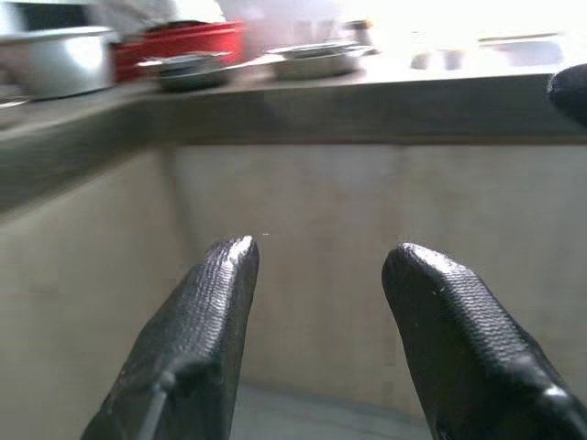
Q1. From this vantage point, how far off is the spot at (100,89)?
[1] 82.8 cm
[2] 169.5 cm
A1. 1

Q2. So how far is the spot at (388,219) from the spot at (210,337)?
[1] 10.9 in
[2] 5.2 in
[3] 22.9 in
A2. 3

